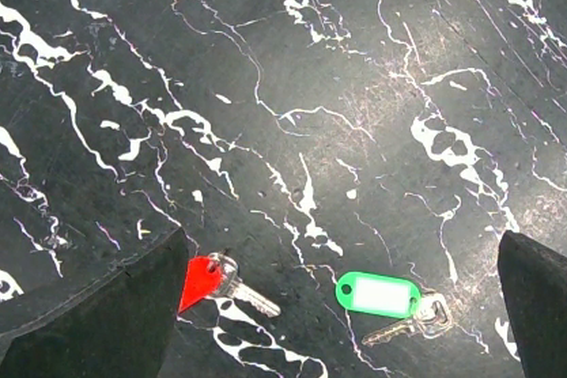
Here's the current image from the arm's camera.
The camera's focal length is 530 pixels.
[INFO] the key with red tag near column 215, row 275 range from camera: 12.1 inches.
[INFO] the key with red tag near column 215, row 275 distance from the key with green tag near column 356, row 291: 3.2 inches.
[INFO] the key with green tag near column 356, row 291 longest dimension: 1.9 inches.
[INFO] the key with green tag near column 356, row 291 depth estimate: 12.1 inches.
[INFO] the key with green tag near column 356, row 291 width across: 0.8 inches.
